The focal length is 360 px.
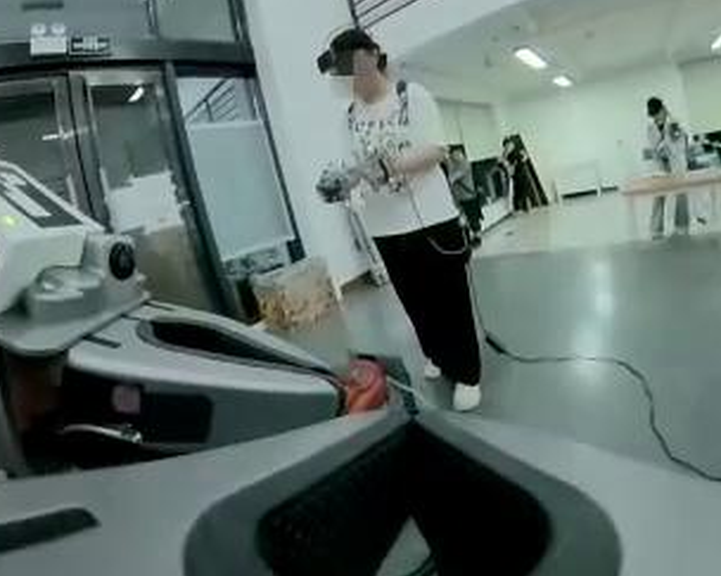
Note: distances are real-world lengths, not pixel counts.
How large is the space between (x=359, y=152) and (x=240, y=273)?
2267 mm

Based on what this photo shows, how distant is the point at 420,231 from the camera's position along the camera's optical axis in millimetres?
1387

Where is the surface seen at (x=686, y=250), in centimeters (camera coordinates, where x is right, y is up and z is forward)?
(248.9, 22.6, 208.0)

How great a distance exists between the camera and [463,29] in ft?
9.76

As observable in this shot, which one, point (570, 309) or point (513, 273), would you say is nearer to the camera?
point (570, 309)

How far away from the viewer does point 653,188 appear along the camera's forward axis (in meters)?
2.38

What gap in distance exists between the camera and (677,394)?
40.09 inches

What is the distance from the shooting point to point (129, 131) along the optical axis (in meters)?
2.53

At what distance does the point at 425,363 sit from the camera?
75.55 inches

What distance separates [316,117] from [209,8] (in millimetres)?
1656

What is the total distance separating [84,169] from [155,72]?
3.426 ft

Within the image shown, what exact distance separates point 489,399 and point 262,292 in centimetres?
224.7

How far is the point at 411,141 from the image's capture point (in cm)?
129.5

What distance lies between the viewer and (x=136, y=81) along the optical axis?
249.3 cm

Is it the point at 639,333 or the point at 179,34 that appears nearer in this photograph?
the point at 639,333

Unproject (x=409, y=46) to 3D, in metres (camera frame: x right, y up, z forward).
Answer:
(0.465, 2.604, 3.322)

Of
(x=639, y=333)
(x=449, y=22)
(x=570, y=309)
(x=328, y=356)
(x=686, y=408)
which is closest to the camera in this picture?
(x=686, y=408)

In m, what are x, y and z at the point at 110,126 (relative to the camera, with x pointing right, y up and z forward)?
(-2.009, 1.191, 2.412)

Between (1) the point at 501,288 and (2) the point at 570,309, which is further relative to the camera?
(1) the point at 501,288

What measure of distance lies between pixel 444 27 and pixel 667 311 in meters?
3.27

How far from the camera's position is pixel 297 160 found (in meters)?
3.38

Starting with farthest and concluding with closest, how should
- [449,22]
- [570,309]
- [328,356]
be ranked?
[449,22] → [328,356] → [570,309]

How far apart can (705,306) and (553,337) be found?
2.815 ft
